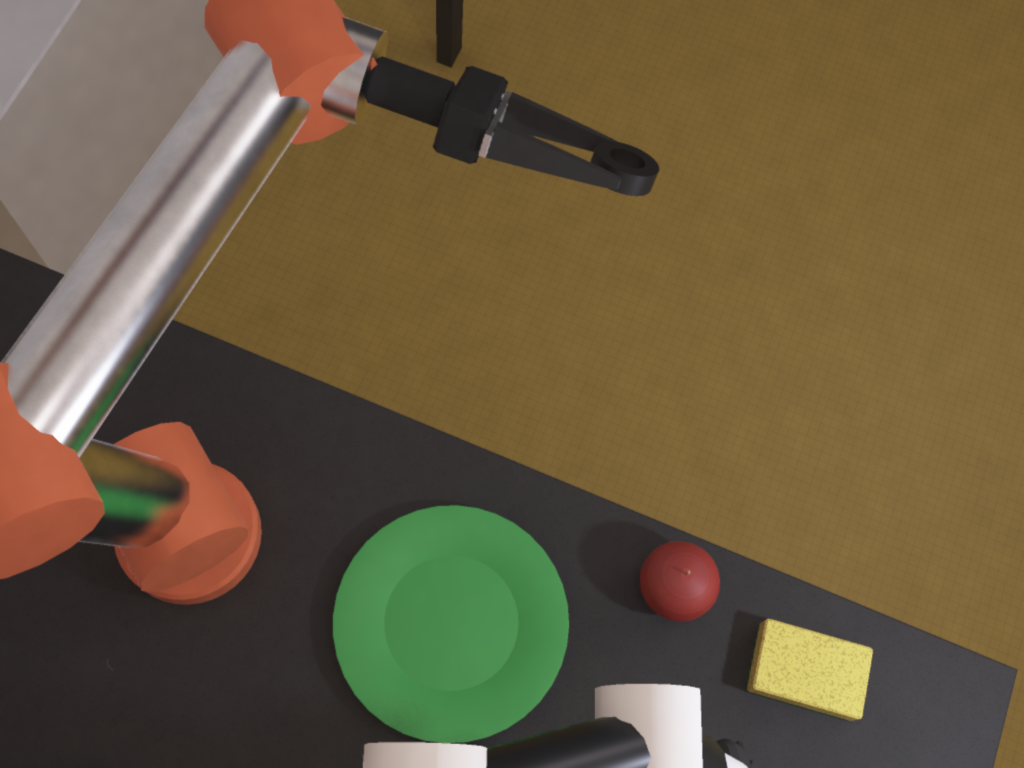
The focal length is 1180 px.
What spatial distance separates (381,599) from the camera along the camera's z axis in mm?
1160

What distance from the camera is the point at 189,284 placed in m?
0.891

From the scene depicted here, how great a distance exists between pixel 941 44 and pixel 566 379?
3.539 ft

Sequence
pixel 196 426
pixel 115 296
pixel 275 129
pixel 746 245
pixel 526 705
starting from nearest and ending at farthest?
pixel 115 296
pixel 275 129
pixel 526 705
pixel 196 426
pixel 746 245

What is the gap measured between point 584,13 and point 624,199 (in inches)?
16.81

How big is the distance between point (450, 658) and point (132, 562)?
316 mm

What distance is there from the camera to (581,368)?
6.945 feet

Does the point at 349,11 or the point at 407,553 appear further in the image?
the point at 349,11

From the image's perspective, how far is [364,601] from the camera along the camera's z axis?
1154mm

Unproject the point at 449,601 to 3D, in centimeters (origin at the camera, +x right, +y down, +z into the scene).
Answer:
(-6.2, 21.4, 116.5)

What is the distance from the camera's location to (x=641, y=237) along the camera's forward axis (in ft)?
7.268

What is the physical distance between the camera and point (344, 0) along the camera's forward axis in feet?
7.741

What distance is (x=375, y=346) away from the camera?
83.00 inches

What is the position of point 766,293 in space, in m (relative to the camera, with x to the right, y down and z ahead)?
(0.472, -0.168, 2.190)

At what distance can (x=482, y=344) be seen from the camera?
6.961 feet

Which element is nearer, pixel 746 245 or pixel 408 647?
pixel 408 647

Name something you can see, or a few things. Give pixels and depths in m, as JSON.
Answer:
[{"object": "plate", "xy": [450, 624], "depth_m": 1.157}]

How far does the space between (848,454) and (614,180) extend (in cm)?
126.8
